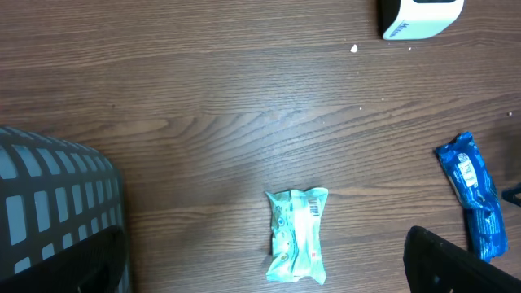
Distance from the claw tips to the blue packet at pixel (460, 157) is estimated at 413 millimeters.
Lining my fingers up with the teal packet at pixel (297, 206) takes a sideways move of 48 millimeters to the right.
The forward offset of the teal packet at pixel (297, 206) from the gripper's fingertips along the tool axis is 212 millimeters.
